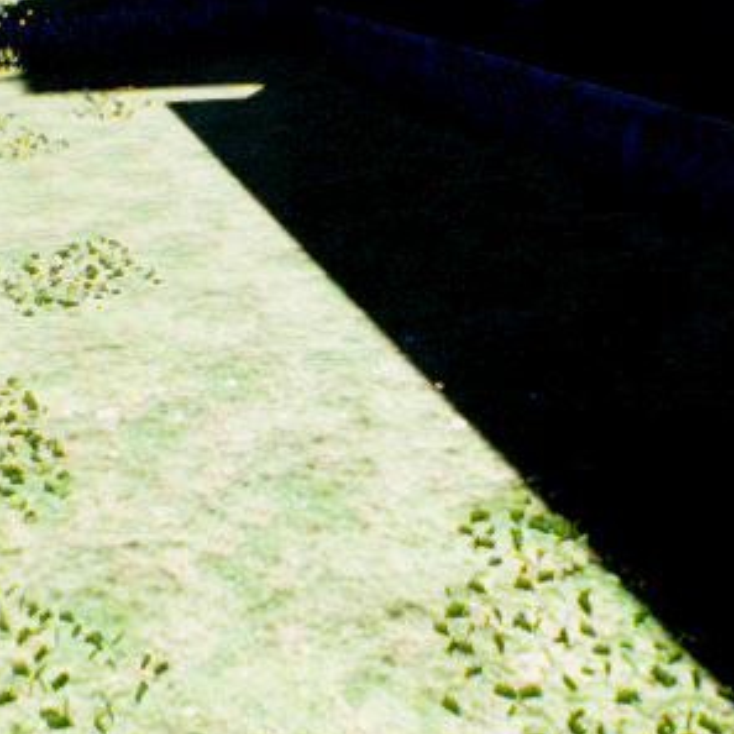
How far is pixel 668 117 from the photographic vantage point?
9.15m

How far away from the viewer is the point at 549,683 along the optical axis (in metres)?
4.21

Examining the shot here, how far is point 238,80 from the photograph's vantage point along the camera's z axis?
1567cm

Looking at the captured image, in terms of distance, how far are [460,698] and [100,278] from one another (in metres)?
5.43

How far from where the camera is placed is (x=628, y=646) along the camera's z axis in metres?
4.40

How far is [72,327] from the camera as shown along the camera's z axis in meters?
6.90

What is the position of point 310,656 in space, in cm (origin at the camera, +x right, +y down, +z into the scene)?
(-33, 143, 422)

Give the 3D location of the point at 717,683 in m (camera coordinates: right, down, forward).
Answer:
(1.58, 1.45, 4.30)

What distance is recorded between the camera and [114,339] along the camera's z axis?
6.74 meters

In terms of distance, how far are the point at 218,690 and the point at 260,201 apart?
677 cm

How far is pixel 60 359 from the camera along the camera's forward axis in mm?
6439

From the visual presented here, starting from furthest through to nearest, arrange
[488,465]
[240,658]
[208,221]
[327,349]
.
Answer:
[208,221] > [327,349] > [488,465] > [240,658]

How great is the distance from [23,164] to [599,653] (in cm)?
1012

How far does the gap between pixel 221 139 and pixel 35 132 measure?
11.2 ft

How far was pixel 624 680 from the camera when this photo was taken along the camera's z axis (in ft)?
13.9

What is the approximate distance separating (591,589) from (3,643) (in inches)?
124

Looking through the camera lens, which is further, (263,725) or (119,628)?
(119,628)

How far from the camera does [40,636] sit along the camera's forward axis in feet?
13.7

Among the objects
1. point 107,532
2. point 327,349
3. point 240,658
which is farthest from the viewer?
point 327,349

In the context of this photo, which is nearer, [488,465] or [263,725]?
[263,725]

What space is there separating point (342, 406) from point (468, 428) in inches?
35.8

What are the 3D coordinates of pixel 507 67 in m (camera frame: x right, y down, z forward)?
(1.95, -4.34, 11.45)

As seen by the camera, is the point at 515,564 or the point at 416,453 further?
the point at 416,453
